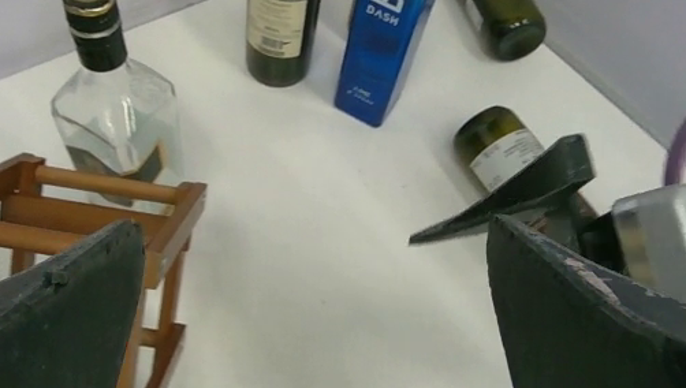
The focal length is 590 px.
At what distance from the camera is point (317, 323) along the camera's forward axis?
1.737 ft

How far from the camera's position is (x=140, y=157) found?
0.396 metres

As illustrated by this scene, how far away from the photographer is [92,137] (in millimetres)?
375

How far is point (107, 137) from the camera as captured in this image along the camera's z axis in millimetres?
372

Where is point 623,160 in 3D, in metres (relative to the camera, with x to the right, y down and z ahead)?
(0.319, -0.039, 0.680)

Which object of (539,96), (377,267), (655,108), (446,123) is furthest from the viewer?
(655,108)

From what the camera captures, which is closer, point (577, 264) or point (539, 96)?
point (577, 264)

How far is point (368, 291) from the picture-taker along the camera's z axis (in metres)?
0.552

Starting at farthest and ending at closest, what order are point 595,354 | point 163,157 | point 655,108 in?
point 655,108
point 163,157
point 595,354

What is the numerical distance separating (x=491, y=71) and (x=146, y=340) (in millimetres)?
509

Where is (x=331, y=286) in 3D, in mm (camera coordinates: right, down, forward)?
(-11, 84, 549)

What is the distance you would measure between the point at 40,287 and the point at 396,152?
554 millimetres

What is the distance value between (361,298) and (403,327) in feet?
0.149

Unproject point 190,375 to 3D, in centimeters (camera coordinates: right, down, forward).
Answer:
(-12.6, 14.9, 49.1)

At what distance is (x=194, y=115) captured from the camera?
24.44 inches

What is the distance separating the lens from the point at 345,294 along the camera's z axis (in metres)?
0.547

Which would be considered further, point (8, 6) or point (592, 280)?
point (8, 6)

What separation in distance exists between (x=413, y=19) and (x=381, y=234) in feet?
0.676

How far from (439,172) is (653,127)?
1.112 feet

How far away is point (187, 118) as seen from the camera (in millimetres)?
618

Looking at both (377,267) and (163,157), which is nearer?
(163,157)

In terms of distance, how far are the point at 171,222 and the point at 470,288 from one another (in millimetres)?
330

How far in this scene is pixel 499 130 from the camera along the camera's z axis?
1.910 feet
